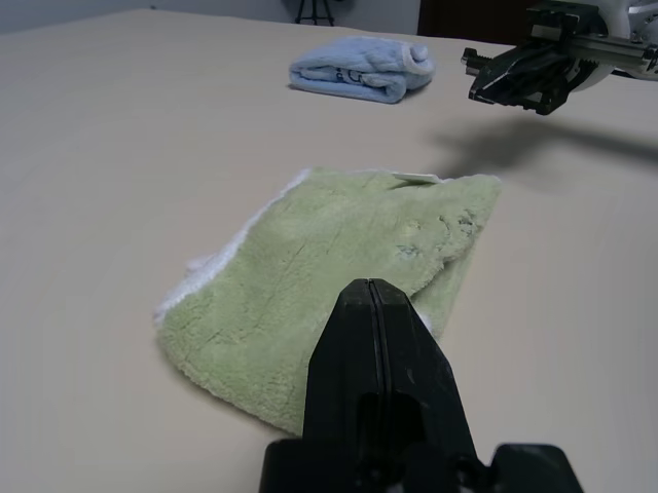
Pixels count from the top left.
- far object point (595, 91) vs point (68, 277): point (595, 91)
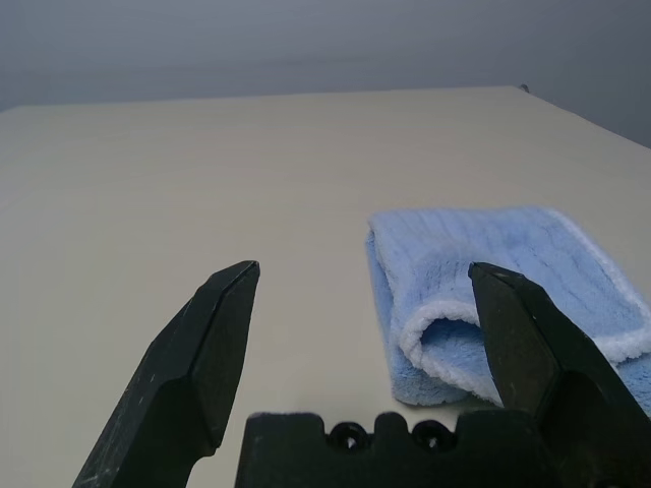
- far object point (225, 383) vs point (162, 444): point (225, 383)
